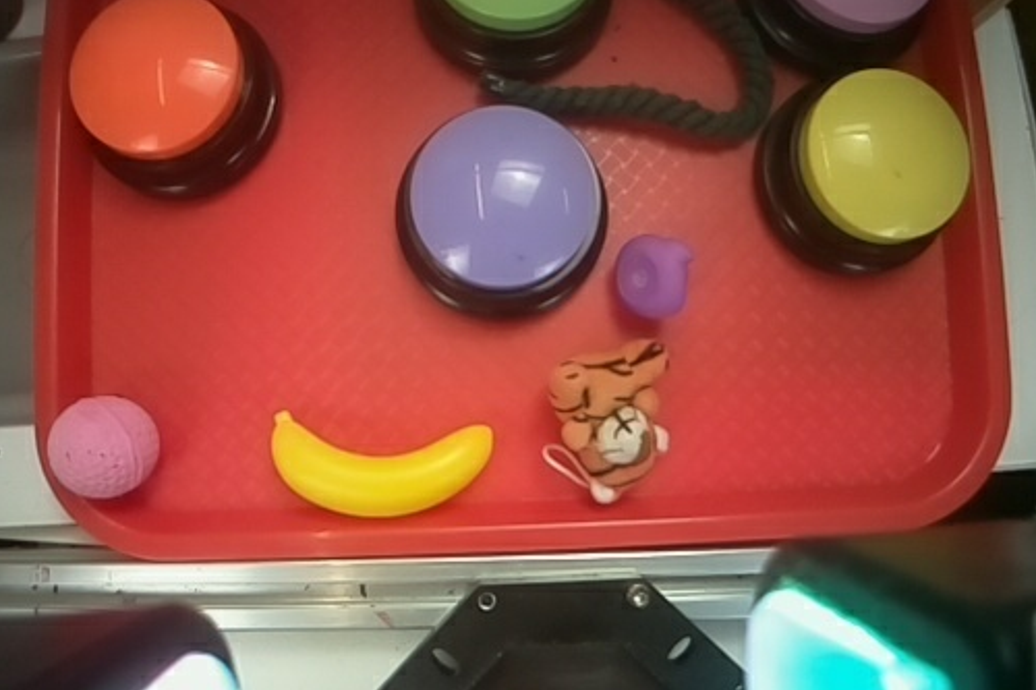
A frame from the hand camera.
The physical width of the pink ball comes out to 4 cm.
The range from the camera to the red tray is 30 cm.
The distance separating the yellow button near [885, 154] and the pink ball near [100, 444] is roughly 34 cm.
